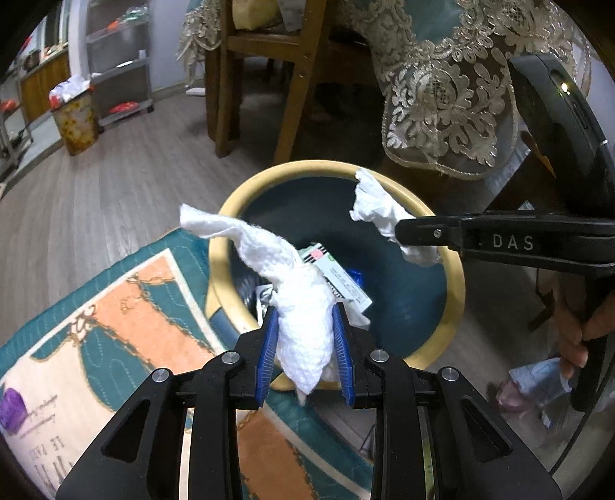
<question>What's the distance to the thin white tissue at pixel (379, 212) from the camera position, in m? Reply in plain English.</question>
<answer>It's about 0.159 m away.</answer>
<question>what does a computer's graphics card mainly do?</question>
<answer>it works out the images that get shown on the screen.</answer>
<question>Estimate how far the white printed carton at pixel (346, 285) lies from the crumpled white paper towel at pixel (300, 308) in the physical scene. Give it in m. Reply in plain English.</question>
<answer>Somewhere around 0.244 m.</answer>
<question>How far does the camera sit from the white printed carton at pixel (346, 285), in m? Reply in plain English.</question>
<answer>Maybe 0.352 m.</answer>
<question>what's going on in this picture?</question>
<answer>a black gripper with blue tips is holding a crumpled white tissue over a round bin with a yellowish rim, while another black device marked das holds a second bit of white tissue.</answer>
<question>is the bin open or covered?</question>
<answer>open at the top</answer>
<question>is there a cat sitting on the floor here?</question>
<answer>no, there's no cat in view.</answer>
